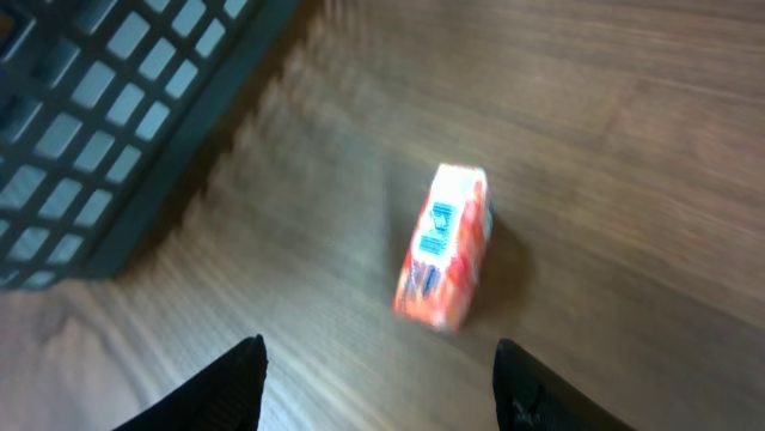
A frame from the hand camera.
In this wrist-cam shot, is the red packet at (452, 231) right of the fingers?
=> yes
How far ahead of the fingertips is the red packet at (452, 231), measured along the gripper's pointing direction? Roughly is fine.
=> 8 cm
